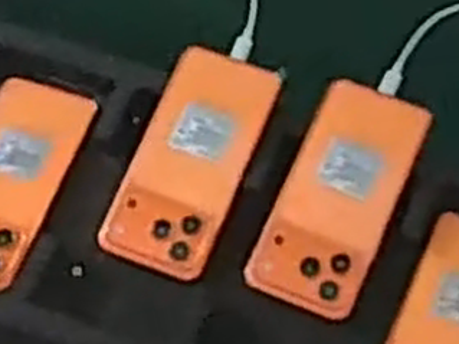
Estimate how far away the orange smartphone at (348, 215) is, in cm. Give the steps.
Edge pixels: (386, 95), (292, 307)
Physical size parallel to the image plane ~ 16.1 cm
Apparent size = sqrt((386 - 292)**2 + (307 - 95)**2) = 232 px
Focal length ~ 1060 px
Distance = focal length * physical size / apparent size = 1060 * 16.1 / 232 = 73.6 cm
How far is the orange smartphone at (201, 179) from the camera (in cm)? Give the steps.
Edge pixels: (233, 59), (143, 268)
Physical size parallel to the image plane ~ 16.0 cm
Apparent size = sqrt((233 - 143)**2 + (268 - 59)**2) = 228 px
Distance = focal length * physical size / apparent size = 1060 * 16.0 / 228 = 74.4 cm
